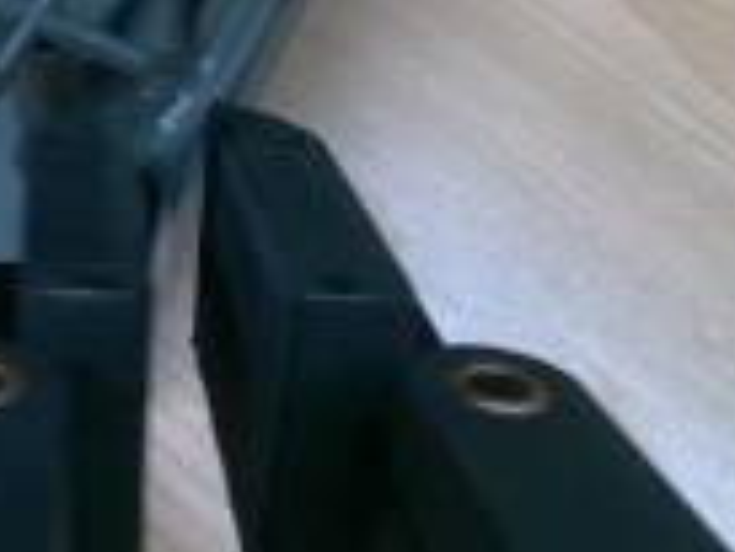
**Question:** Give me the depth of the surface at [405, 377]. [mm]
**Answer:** ~76 millimetres.

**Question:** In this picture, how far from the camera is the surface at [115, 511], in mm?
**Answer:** ~78 millimetres.

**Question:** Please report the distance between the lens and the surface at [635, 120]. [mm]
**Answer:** ~170 millimetres.

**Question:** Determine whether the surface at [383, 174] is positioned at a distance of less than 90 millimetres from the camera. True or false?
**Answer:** False.

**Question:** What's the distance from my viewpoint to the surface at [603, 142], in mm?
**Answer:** ~168 millimetres.

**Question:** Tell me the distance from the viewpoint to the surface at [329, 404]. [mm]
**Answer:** ~78 millimetres.

